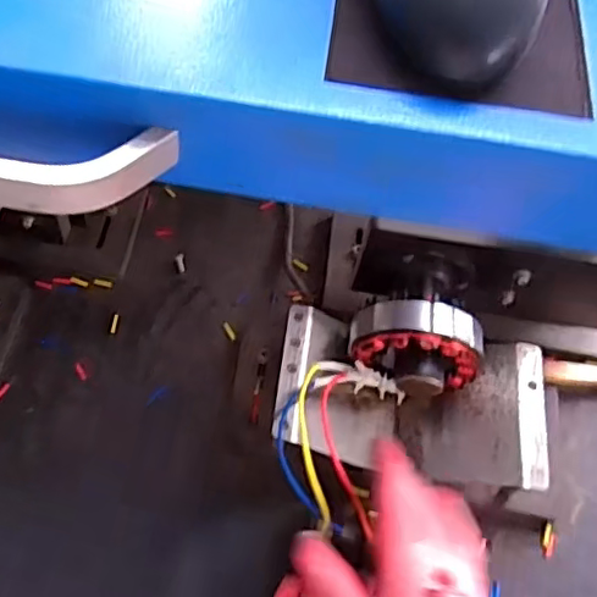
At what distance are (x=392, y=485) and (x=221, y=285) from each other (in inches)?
9.20

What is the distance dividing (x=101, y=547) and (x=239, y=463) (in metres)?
0.112

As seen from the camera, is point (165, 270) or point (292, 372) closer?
point (292, 372)

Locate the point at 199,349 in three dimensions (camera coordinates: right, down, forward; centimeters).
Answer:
(-8.1, 4.0, 55.6)

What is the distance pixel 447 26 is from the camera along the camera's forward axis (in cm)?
21.1

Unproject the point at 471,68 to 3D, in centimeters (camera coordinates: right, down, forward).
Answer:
(5.3, -7.1, 21.5)

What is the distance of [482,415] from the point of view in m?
0.508

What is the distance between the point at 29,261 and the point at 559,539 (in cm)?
45.4

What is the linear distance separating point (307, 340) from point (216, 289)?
0.374 ft

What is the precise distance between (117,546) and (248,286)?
8.78 inches

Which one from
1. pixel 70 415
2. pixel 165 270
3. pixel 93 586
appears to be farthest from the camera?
pixel 165 270

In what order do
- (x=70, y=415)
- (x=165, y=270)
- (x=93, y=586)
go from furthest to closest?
(x=165, y=270), (x=70, y=415), (x=93, y=586)

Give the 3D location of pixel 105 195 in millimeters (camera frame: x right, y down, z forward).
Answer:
(-61, -33, 211)

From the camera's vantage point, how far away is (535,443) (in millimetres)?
493

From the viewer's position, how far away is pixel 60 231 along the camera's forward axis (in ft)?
1.716

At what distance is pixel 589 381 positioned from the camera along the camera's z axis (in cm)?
57.5

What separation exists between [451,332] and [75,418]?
288 millimetres

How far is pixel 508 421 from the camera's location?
502mm

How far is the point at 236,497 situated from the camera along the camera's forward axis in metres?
0.510

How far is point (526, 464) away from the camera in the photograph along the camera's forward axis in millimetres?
487

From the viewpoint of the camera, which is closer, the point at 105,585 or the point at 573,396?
the point at 105,585

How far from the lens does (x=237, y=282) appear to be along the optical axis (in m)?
0.586

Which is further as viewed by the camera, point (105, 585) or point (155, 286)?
point (155, 286)
